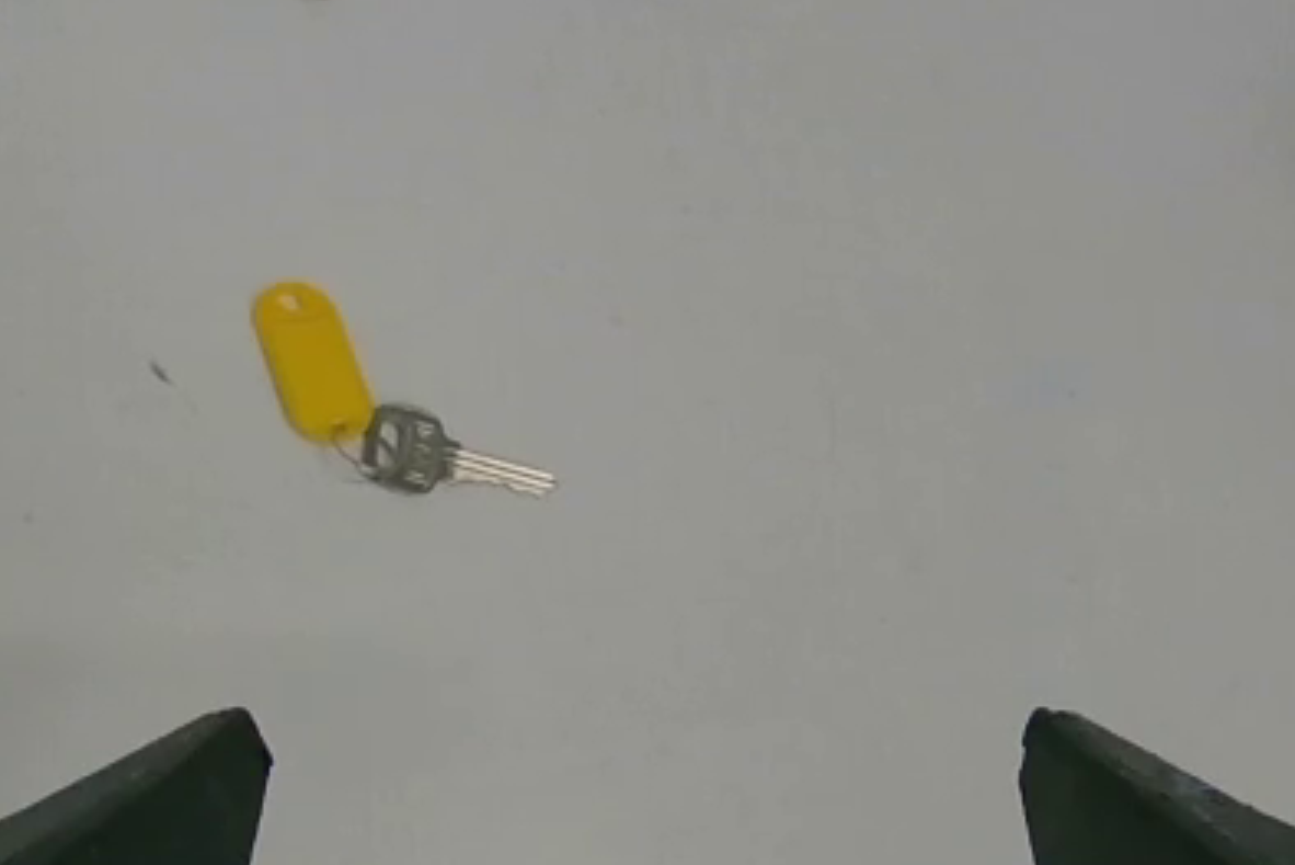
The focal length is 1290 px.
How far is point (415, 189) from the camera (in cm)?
37.5
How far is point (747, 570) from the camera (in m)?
0.37
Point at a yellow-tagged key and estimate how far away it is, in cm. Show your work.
Position in the image: (310, 360)
Edges: (270, 376), (352, 349)
Span in the image = sqrt((352 - 270)^2 + (376 - 349)^2) = 86 px
Actual span: about 2.2 cm
Depth = focal length * actual span / span in the image = 1290 * 2.2 / 86 = 33.0 cm
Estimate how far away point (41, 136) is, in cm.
32.8
